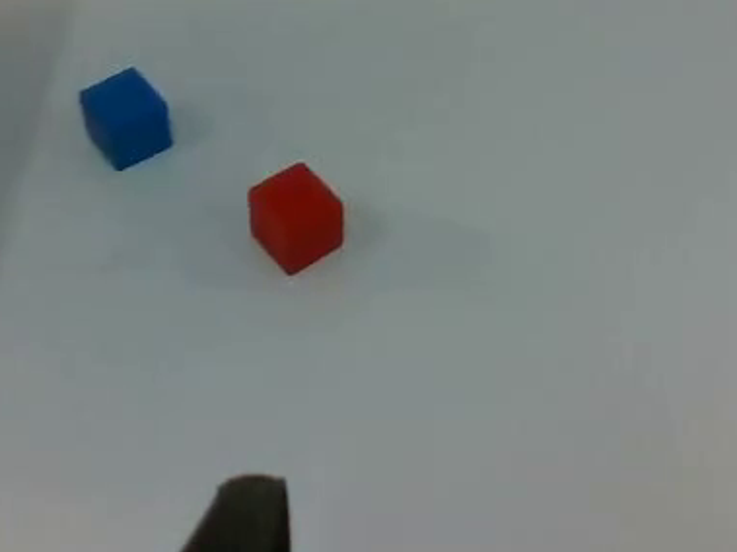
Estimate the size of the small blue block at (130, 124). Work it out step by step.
Real size ≈ 3.9 cm
Edge pixels: (108, 78), (146, 158)
Size in pixels = √((146 - 108)² + (158 - 78)²) = 89 px
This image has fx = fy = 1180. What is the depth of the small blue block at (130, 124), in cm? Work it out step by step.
Depth = focal length · real size / size in pixels = 1180 · 3.9 / 89 = 51.7 cm
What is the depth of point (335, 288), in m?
0.485
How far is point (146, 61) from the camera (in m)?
0.580
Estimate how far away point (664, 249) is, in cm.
48.9
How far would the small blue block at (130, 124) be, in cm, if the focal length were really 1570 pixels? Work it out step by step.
Depth = focal length · real size / size in pixels = 1570 · 3.9 / 89 = 68.8 cm
